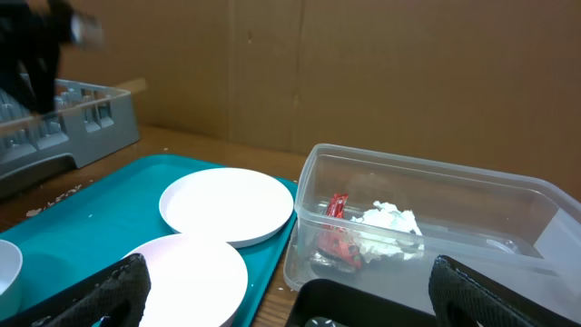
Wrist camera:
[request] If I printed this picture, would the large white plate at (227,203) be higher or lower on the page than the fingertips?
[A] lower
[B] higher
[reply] [B]
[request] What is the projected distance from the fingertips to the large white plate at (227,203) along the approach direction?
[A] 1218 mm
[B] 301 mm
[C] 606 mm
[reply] [B]
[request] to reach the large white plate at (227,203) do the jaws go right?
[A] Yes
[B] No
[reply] [B]
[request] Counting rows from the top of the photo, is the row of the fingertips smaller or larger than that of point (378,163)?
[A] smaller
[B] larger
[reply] [B]
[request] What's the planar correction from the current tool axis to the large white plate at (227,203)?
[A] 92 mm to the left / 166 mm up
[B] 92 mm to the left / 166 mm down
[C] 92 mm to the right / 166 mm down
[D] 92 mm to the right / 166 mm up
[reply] [B]
